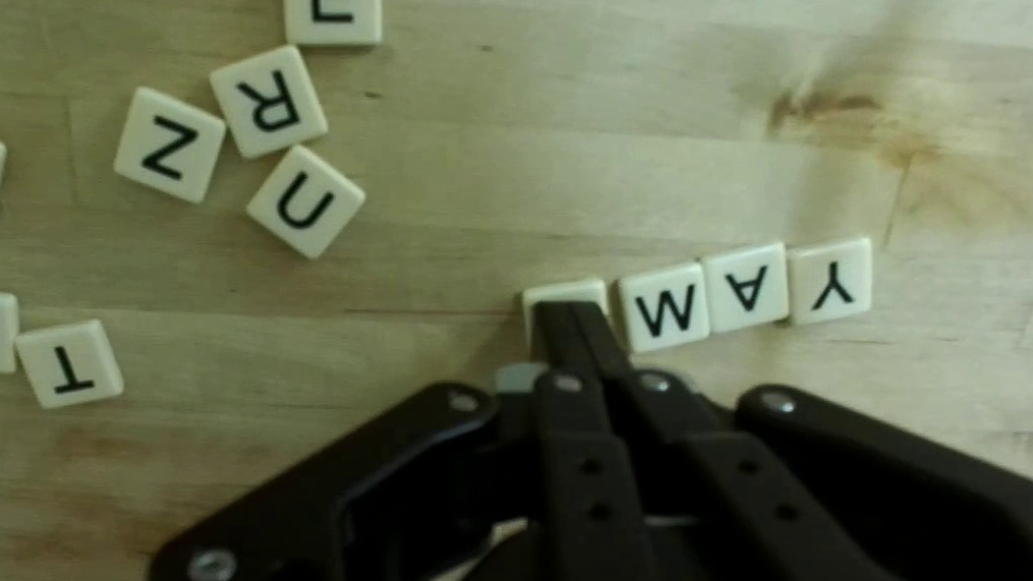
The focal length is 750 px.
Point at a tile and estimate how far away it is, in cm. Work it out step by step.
Position in the image: (171, 139)
Edge pixels: (124, 127), (214, 162)
Size in pixels = sqrt((214 - 124)^2 + (162 - 127)^2) = 97 px
Actual size: about 1.9 cm
Depth = focal length * actual size / size in pixels = 750 * 1.9 / 97 = 14.7 cm
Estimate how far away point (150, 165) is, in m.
0.153
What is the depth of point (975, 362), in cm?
18.4
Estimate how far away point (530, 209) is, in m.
0.165
